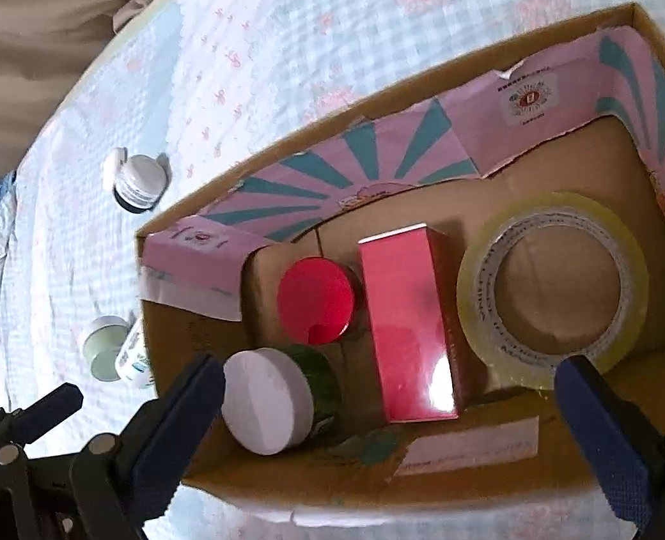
pixel of the white-lidded green jar ... (268, 408)
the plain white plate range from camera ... not found
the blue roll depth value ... not found
nearer of the surface at (236, 320) and the red carton ... the red carton
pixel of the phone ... not visible
depth reading for the red-lidded jar ... 228 mm
